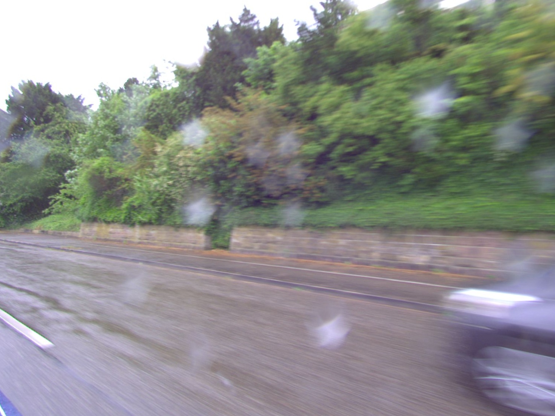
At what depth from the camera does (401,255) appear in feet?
30.0

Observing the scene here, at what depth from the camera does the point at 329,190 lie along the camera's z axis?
1119 centimetres

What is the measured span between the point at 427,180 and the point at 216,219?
7835 millimetres

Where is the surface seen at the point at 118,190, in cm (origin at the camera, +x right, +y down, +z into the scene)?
(-784, -81, 1896)

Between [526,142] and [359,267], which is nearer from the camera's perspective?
[526,142]

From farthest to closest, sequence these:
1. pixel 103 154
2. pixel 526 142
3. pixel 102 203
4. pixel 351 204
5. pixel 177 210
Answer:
pixel 103 154 → pixel 102 203 → pixel 177 210 → pixel 351 204 → pixel 526 142

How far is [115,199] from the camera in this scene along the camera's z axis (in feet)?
66.6

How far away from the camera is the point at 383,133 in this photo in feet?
31.2

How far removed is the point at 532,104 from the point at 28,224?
35490 millimetres

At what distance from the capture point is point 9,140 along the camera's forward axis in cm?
3554

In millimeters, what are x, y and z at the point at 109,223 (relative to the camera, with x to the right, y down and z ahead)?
(-8819, 788, 20169)

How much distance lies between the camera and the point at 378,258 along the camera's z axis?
951cm

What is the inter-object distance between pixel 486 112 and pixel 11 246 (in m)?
21.1

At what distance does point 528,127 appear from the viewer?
8011mm

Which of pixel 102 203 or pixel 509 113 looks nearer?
pixel 509 113

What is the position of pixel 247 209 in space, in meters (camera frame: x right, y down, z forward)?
(-1.03, 0.04, 13.22)

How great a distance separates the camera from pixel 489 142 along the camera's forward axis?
27.5ft

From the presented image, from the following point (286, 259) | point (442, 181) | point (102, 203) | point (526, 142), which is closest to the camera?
point (526, 142)

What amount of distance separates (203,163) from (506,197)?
1020 cm

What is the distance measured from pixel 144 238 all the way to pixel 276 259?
8477 mm

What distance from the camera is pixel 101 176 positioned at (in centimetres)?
1990

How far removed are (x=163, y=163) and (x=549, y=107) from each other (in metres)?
12.9

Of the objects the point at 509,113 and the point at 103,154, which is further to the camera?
the point at 103,154
